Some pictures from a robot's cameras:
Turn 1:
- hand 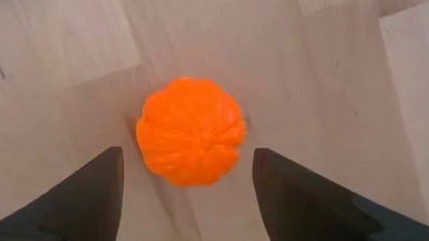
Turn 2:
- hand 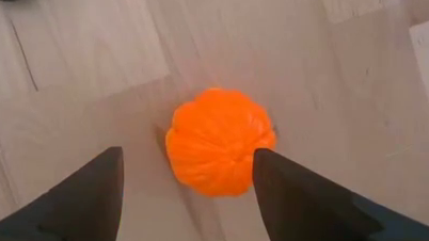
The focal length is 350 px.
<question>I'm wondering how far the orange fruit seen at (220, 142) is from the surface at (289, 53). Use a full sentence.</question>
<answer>In the real scene, the surface at (289, 53) and the orange fruit seen at (220, 142) are separated by 2.9 inches, point to point.</answer>
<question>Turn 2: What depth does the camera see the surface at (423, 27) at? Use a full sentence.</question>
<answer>In camera coordinates, the surface at (423, 27) has a depth of 8.5 inches.</answer>
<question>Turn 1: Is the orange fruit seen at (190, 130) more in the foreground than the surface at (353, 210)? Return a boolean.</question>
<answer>False</answer>
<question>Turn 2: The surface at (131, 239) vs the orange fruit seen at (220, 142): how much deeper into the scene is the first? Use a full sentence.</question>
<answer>From the viewpoint, the surface at (131, 239) is farther than the orange fruit seen at (220, 142) by approximately 1.1 inches.</answer>
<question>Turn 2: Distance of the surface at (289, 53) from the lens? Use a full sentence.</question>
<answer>Measured from the camera, the surface at (289, 53) is 7.7 inches away.</answer>
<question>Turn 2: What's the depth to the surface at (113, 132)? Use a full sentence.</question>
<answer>The depth of the surface at (113, 132) is 6.9 inches.</answer>
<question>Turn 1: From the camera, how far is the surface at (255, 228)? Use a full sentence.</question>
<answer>Measured from the camera, the surface at (255, 228) is 8.0 inches away.</answer>
